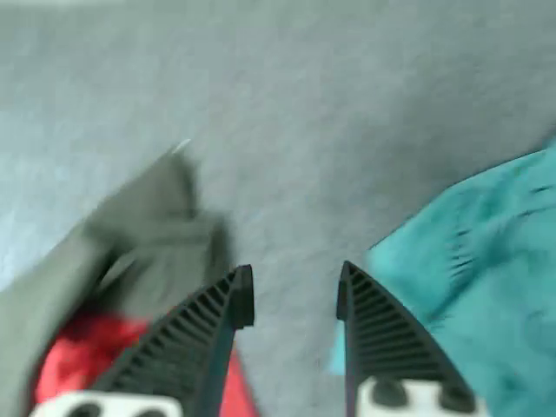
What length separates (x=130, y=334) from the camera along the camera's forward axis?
28.5 centimetres

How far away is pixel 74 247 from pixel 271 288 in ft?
0.478

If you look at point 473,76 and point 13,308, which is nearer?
point 13,308

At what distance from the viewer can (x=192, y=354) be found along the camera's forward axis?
0.294ft

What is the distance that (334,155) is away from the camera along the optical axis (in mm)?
305

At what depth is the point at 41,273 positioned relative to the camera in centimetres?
27.8

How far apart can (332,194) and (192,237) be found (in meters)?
0.111

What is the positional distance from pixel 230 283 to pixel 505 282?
0.223 metres

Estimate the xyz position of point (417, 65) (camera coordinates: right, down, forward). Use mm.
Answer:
(109, -112, 306)

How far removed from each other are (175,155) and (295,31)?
0.145 m

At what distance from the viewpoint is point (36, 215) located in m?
0.346

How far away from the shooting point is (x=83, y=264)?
0.887 ft

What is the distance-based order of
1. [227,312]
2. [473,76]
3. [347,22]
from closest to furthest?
[227,312] → [473,76] → [347,22]

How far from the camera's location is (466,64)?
11.77 inches

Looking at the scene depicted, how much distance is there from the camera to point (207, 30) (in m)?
0.348

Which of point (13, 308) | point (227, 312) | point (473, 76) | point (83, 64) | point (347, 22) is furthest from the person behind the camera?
point (83, 64)

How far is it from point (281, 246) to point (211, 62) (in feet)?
0.565

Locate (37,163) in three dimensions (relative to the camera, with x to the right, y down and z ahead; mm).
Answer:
(-217, -42, 358)

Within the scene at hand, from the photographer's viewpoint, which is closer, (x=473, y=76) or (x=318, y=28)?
(x=473, y=76)

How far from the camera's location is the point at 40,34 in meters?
0.383

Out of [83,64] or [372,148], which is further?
[83,64]

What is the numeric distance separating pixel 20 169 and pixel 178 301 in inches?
8.33

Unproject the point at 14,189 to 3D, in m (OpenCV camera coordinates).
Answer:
(-0.239, -0.018, 0.358)
